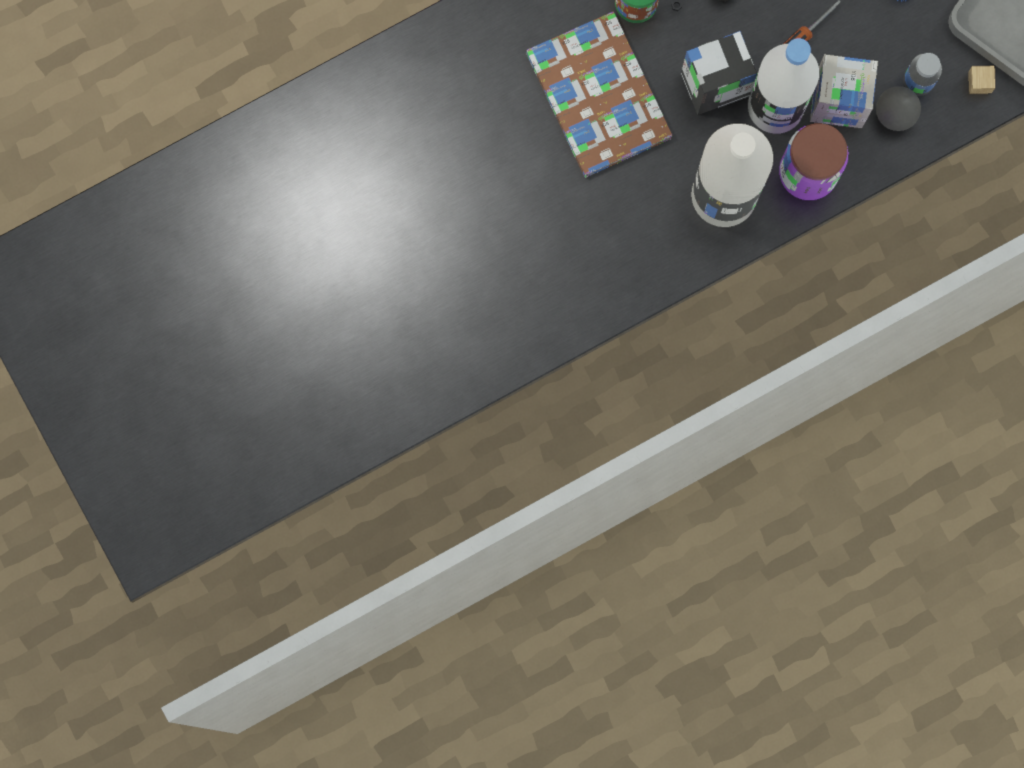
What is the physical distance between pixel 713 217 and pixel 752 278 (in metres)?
0.78

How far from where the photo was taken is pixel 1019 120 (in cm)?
464.1

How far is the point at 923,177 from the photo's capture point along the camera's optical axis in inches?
182.21

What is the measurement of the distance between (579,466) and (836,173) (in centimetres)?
94.9

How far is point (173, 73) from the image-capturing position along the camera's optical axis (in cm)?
464.7

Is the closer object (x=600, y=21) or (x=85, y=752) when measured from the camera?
(x=600, y=21)

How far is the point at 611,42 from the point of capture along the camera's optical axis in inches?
153.41

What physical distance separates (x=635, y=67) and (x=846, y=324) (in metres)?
0.86

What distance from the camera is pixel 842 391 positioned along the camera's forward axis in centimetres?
437.5

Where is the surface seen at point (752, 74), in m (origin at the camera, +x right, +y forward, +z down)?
(0.314, 3.784, -0.404)

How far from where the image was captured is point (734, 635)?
452.8cm

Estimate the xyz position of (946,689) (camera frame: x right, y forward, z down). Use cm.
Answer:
(67.8, 451.8, 47.7)

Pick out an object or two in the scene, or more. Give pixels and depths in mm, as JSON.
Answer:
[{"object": "bottle", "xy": [783, 87], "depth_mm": 3694}, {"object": "box", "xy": [844, 91], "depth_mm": 3792}]

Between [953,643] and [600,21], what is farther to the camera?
[953,643]

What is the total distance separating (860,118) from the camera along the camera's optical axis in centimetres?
384.8

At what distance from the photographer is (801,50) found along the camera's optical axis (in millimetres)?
3607

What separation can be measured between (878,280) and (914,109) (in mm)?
781

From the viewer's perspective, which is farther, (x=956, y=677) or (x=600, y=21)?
(x=956, y=677)
